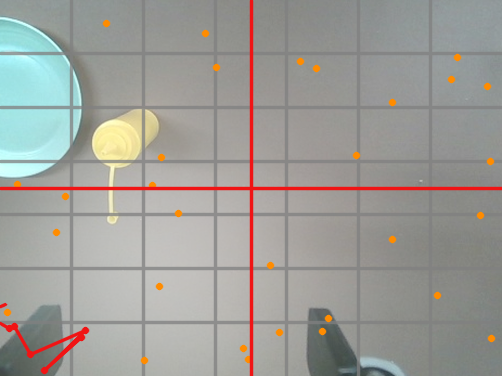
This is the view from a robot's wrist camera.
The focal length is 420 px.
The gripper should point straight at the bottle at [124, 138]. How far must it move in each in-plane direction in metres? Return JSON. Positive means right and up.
{"right_m": -0.074, "up_m": 0.057}

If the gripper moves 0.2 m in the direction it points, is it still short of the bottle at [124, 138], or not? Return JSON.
{"answer": true}

